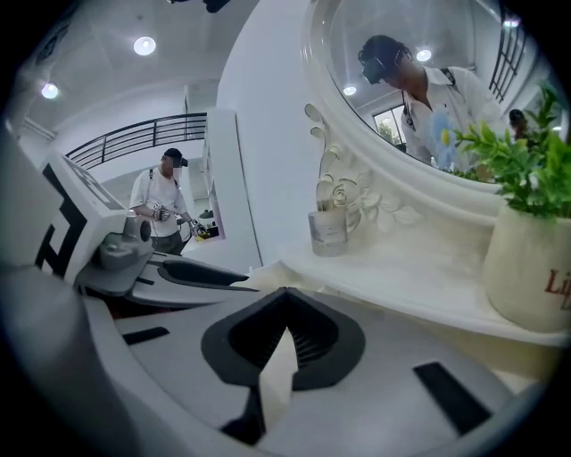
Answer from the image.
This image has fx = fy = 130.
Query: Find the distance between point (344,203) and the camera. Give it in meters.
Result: 0.240
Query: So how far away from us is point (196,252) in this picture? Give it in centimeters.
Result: 90.5
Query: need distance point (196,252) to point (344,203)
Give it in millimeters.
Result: 1077
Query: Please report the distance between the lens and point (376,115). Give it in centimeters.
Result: 18.8
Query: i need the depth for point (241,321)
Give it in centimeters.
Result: 6.1
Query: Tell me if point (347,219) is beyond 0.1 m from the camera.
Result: yep
